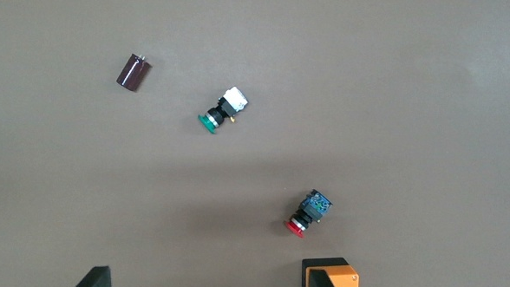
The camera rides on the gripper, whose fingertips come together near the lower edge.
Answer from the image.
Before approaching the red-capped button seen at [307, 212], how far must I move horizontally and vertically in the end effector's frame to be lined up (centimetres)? The gripper should go 13.4 centimetres to the right and 8.1 centimetres down.
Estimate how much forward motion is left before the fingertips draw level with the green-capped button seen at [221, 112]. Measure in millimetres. Approximately 377 millimetres.
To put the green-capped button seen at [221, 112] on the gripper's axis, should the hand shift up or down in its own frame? It's up.
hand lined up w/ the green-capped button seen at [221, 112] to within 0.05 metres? no
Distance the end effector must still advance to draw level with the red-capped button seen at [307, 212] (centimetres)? Still 37.9 centimetres.
